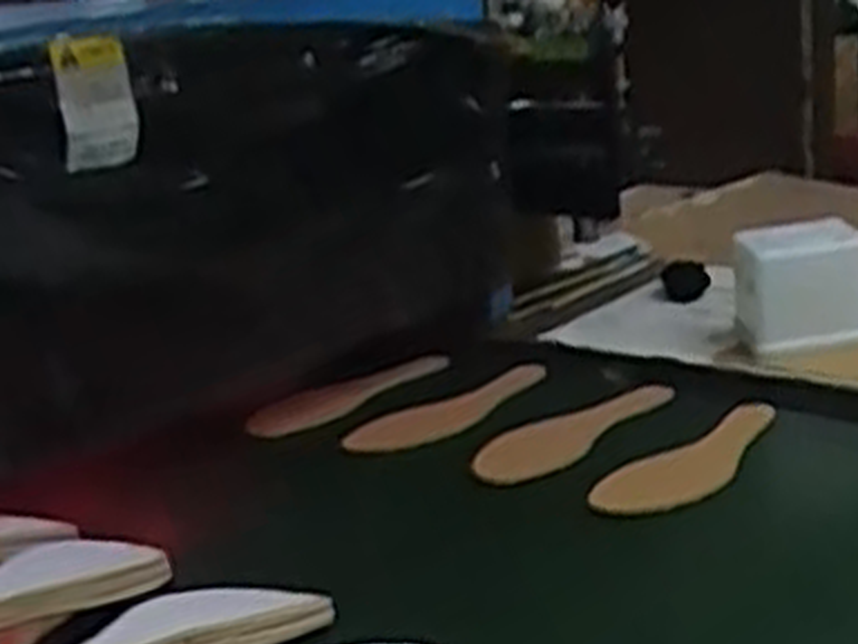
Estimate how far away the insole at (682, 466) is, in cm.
104.7
